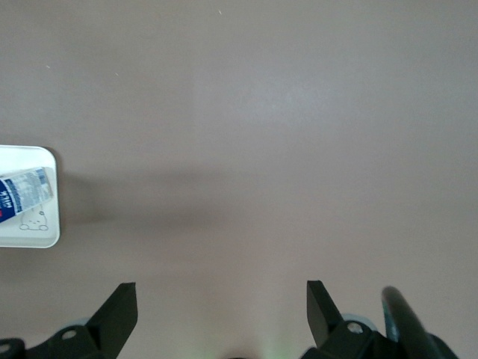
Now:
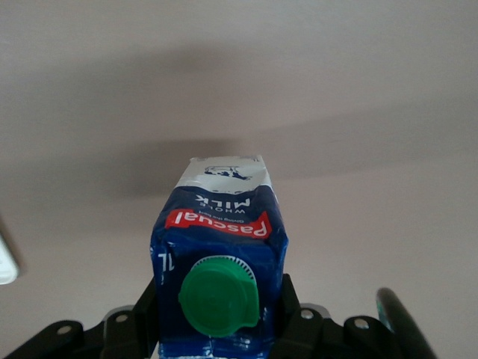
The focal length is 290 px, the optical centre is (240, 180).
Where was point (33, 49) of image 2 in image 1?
[134, 80]
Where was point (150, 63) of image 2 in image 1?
[201, 96]
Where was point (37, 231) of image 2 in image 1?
[88, 205]
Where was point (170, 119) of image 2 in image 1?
[206, 132]
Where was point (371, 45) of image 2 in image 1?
[331, 103]
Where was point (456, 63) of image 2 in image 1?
[380, 120]
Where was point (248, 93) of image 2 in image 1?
[257, 122]
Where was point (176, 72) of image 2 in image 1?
[216, 104]
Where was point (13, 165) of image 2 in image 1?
[91, 151]
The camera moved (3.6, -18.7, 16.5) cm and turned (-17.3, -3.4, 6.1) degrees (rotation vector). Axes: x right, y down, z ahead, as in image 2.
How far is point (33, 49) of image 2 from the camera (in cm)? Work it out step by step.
In image 1: (134, 80)
Lens distortion: small
Without the rotation = (134, 80) rotated by (17.3, 3.4, -6.1) degrees = (121, -15)
Disparity in x = 121 - 33 = 88 px
Pixels from centre = 121 - 240 = -119 px
Depth = (focal length * move right - pixels from centre * move ahead) / disparity = (290 * 3.6 - (-119) * 16.5) / 88 = (1044 - (-1963.5)) / 88 = 3007.5 / 88 = 34.2 cm
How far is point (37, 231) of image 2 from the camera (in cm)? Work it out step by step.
In image 1: (88, 205)
Lens distortion: small
Without the rotation = (88, 205) rotated by (17.3, 3.4, -6.1) degrees = (107, 132)
Disparity in y = 132 - 231 = -99 px
Pixels from centre = 132 - 180 = -48 px
Depth = (focal length * move down - pixels from centre * move ahead) / disparity = (290 * (-18.7) - (-48) * 16.5) / (-99) = (-5423 - (-792)) / (-99) = -4631 / (-99) = 46.8 cm
